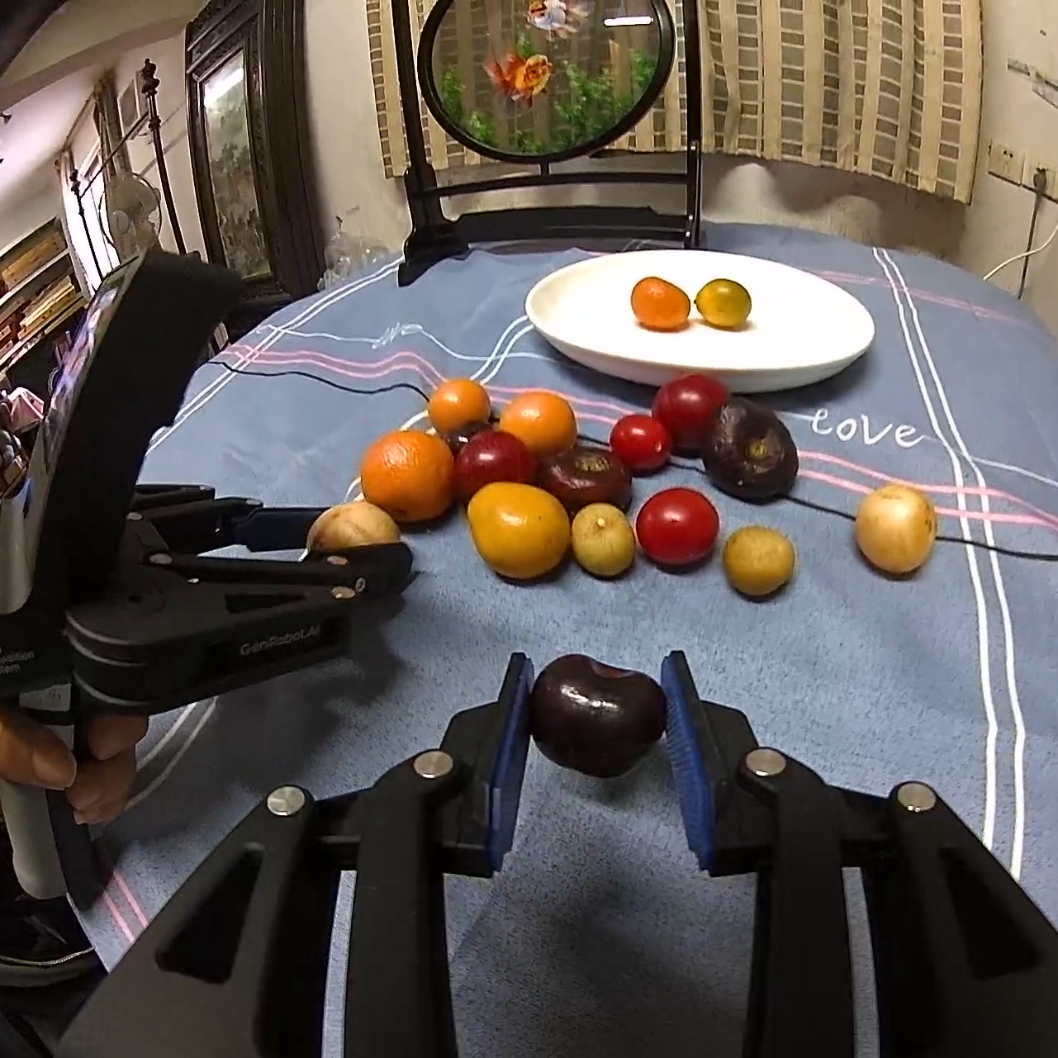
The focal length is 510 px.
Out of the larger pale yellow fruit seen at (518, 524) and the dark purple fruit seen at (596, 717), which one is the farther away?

The larger pale yellow fruit.

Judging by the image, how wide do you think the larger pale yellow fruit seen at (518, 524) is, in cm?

My estimate is 4.0cm.

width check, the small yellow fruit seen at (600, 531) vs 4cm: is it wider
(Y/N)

N.

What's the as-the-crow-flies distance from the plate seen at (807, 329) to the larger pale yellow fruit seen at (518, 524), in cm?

My estimate is 29.2cm.

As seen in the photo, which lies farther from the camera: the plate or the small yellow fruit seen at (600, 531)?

The plate is deeper.

